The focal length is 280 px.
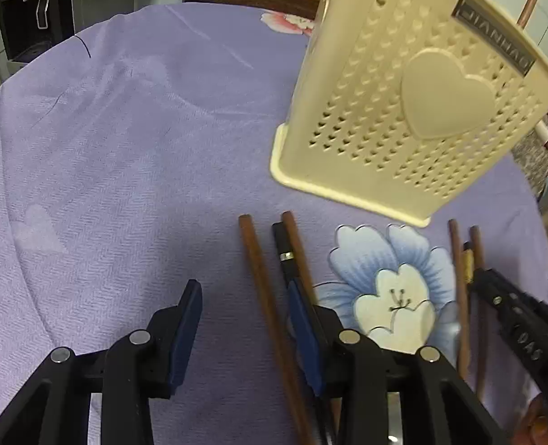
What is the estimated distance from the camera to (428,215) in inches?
7.43

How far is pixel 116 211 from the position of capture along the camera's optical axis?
13.8 cm

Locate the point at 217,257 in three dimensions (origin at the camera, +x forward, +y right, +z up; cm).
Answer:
(14.2, -2.9, -1.9)

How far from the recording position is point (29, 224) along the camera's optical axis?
4.56 inches

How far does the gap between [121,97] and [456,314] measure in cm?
30.7

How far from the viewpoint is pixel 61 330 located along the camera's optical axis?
3.85 inches

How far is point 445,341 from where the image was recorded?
0.15 metres

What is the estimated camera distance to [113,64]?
20.0 cm

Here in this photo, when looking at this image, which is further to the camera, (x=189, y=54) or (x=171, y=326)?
(x=189, y=54)

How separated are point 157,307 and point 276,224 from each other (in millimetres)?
79

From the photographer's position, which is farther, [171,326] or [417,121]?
[417,121]

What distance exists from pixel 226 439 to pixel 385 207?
173 mm

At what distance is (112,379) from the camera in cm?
5.2

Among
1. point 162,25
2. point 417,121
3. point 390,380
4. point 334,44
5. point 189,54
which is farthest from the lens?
point 162,25

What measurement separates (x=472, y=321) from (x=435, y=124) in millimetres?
147

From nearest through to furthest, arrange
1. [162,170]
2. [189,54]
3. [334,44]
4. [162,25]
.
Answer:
[334,44], [162,170], [189,54], [162,25]

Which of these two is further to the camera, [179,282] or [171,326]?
[179,282]

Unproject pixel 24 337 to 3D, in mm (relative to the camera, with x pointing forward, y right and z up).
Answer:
(88, -124, -61)

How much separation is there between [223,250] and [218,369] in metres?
0.06

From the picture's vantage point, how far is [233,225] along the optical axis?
0.504ft

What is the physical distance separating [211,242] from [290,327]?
6.1 centimetres

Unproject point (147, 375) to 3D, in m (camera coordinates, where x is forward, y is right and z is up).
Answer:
(0.059, -0.032, -0.041)

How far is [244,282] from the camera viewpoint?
0.457 ft
